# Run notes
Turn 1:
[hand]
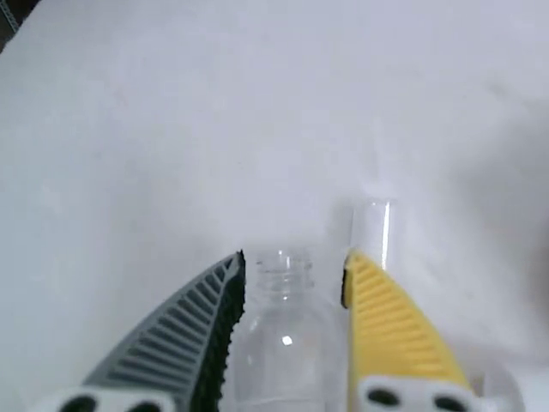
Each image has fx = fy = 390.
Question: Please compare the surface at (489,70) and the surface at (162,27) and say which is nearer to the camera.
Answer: surface at (489,70)

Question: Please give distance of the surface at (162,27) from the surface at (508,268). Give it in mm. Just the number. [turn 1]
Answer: 188

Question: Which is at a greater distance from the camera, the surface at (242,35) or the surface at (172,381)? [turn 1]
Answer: surface at (242,35)

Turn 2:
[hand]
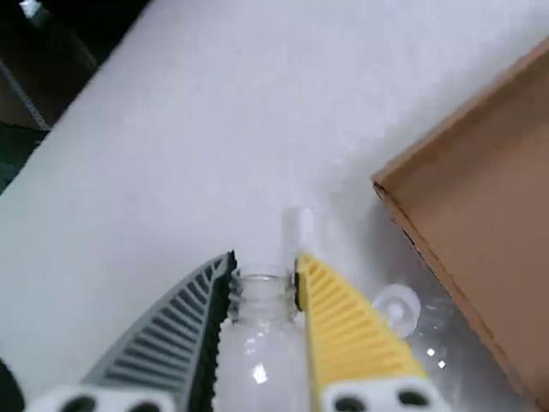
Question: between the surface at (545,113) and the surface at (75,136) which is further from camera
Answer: surface at (75,136)

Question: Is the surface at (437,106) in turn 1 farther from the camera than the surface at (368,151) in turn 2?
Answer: No

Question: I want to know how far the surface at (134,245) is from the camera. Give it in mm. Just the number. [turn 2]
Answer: 304

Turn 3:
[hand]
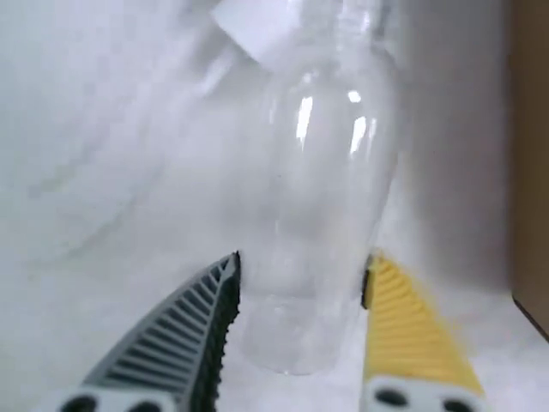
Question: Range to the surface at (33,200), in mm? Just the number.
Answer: 146

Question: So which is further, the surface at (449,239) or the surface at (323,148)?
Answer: surface at (449,239)

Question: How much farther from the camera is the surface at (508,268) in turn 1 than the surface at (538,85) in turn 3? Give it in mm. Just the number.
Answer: 25

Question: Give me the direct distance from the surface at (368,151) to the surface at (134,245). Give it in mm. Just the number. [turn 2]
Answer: 191

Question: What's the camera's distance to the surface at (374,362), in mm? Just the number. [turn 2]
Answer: 86

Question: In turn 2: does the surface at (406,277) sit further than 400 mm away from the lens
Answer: No

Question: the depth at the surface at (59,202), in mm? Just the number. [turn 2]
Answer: 336

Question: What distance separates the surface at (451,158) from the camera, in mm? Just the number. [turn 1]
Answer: 141

